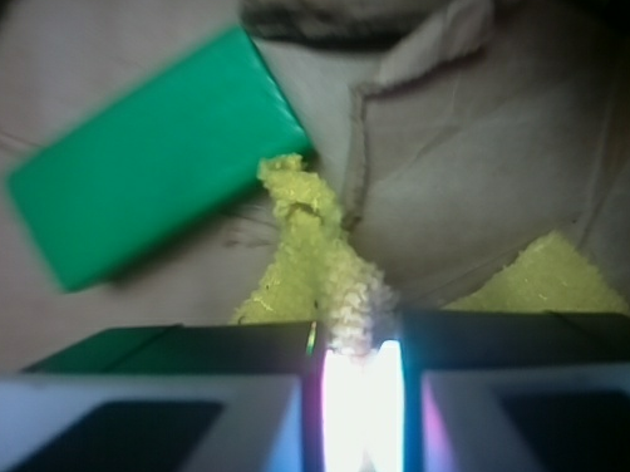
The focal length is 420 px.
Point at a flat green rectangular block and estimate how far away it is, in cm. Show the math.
Pixel: (154, 190)
Edges: (32, 236), (277, 85)
Size in the image = √((277 − 32)² + (236 − 85)²) = 288 px
Actual size ≈ 5.9 cm
Distance from the camera = focal length × actual size ÷ size in the image = 420 × 5.9 ÷ 288 = 8.6 cm
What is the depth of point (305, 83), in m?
0.095
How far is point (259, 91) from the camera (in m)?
0.081
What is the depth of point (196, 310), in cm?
9.6
